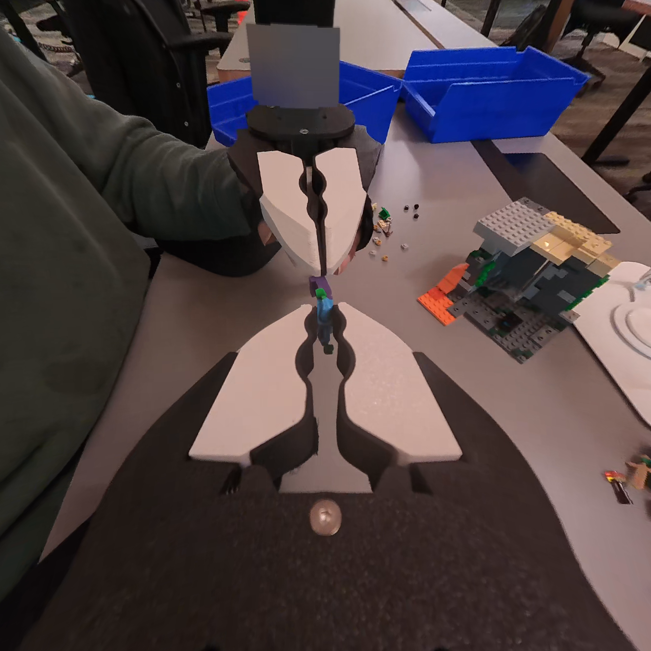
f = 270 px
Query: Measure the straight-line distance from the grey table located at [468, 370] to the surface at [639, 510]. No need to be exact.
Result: 16 centimetres
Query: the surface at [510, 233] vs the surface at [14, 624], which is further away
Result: The surface at [510, 233]
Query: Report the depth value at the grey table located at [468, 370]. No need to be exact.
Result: 29 centimetres
